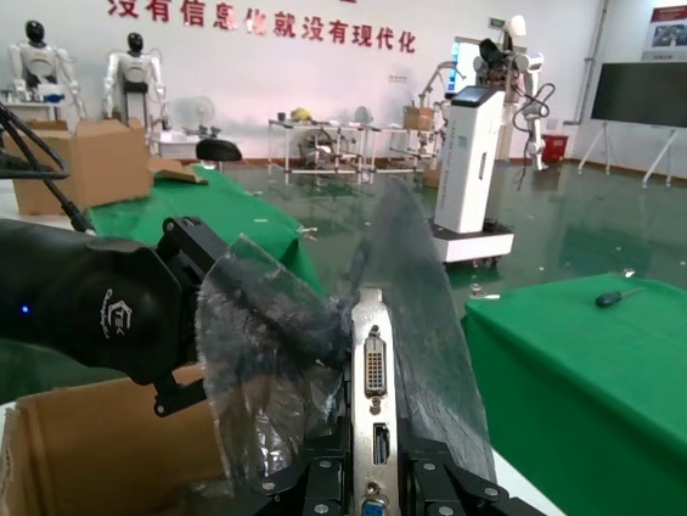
Find the distance between pixel (567, 463) and the camera. (in m) Format: JSON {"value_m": 0.84}
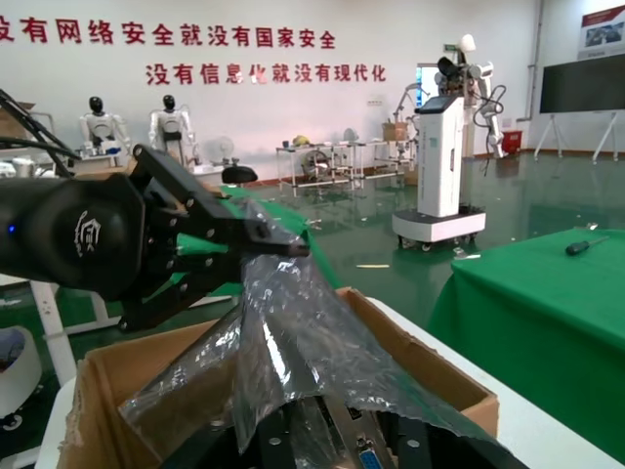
Find the distance between pixel (544, 153) and the camera. (in m) Format: JSON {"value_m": 7.50}
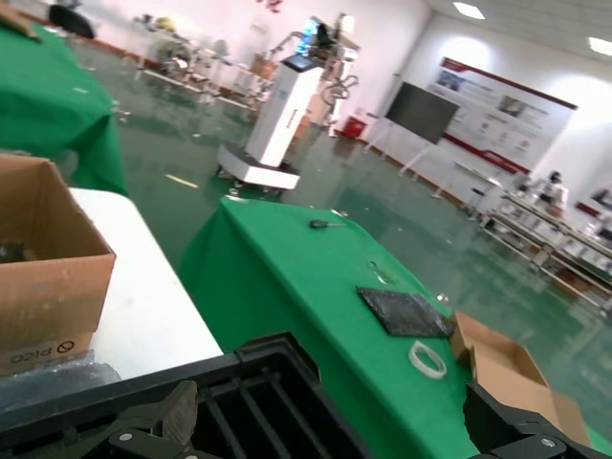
Find the distance between pixel (185, 210) and the camera. (in m) Format: JSON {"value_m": 2.55}
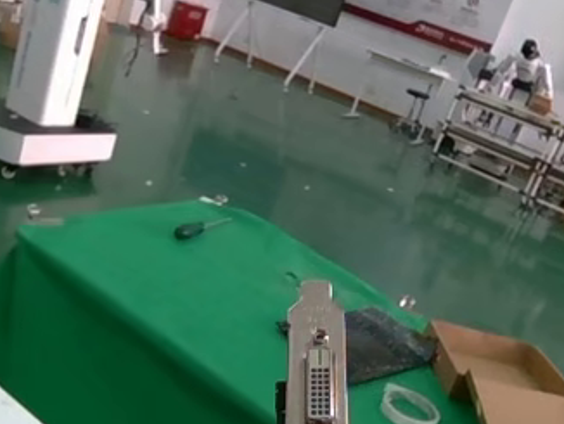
Find the distance between pixel (317, 85) and the camera. (in m) Format: JSON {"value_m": 8.37}
